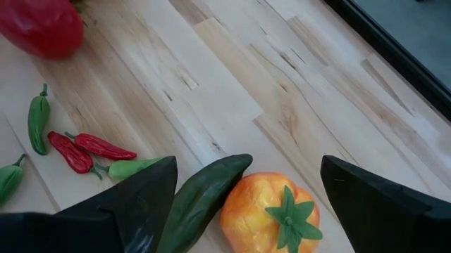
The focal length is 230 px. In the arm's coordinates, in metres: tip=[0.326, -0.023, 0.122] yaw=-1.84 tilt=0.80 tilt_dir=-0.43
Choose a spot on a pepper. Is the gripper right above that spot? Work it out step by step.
Pepper: pixel (272, 212)
Where the gripper would land: (222, 197)
Offset right in the picture ≈ 0.031 m
Offset up in the picture ≈ -0.015 m
Picture right, in the arm's axes = (cos(yaw), sin(yaw)) = (cos(-1.84), sin(-1.84)) = (-0.266, -0.964)
Picture up, in the arm's axes = (-sin(yaw), cos(yaw)) = (0.964, -0.266)
Move = offset right × picture right + offset up × picture up = 0.031 × (-0.266, -0.964) + (-0.015) × (0.964, -0.266) = (-0.023, -0.026) m
Goal = tip + move = (0.326, -0.023) + (-0.023, -0.026) = (0.303, -0.049) m
Length of the move = √((-0.023)² + (-0.026)²) = 0.035 m
Lined up (within 0.02 m)? 0.035 ≥ 0.02, so no
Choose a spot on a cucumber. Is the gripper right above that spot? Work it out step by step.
Cucumber: pixel (203, 197)
Where the gripper would land: (222, 197)
Offset right in the picture ≈ -0.017 m
Offset up in the picture ≈ -0.001 m
Picture right, in the arm's axes = (cos(yaw), sin(yaw)) = (cos(-1.84), sin(-1.84)) = (-0.266, -0.964)
Picture up, in the arm's axes = (-sin(yaw), cos(yaw)) = (0.964, -0.266)
Move = offset right × picture right + offset up × picture up = -0.017 × (-0.266, -0.964) + (-0.001) × (0.964, -0.266) = (0.004, 0.017) m
Goal = tip + move = (0.326, -0.023) + (0.004, 0.017) = (0.330, -0.006) m
Length of the move = √(0.004² + 0.017²) = 0.017 m
Lined up (within 0.02 m)? 0.017 < 0.02, so yes
